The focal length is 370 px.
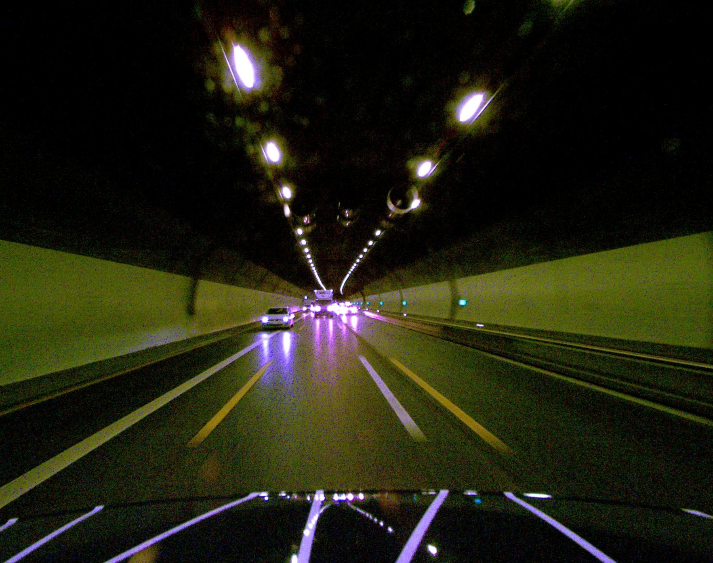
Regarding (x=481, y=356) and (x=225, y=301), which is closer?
(x=481, y=356)

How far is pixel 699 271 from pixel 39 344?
16.9m

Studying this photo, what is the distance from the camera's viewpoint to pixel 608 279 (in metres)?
14.0

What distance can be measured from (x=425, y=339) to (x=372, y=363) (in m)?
5.15

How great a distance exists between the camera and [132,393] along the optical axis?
677 centimetres

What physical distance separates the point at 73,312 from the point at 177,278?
6629mm

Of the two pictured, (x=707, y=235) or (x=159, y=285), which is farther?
(x=159, y=285)

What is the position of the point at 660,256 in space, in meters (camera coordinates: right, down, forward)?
(8.88, -0.68, 11.93)

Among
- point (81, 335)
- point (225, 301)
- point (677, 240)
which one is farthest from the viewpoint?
point (225, 301)

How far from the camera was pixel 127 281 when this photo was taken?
11692 millimetres

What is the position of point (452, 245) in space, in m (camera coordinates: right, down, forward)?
(6.31, -2.37, 25.99)

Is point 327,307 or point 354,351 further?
point 327,307

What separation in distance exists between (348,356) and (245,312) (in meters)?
21.3

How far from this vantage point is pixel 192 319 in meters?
17.9

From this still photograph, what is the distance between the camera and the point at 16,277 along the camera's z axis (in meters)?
7.31

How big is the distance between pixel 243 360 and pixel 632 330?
1237 centimetres

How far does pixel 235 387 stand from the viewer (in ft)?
23.7

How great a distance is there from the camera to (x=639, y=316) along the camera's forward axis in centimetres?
1256

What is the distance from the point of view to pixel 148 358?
11089 millimetres

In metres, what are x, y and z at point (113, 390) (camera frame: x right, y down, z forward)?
(-5.06, 2.25, 7.00)

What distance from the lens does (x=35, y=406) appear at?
573 centimetres

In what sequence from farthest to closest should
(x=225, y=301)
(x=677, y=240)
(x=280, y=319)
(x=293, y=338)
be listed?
(x=225, y=301) → (x=280, y=319) → (x=293, y=338) → (x=677, y=240)

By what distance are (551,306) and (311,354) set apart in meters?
11.5
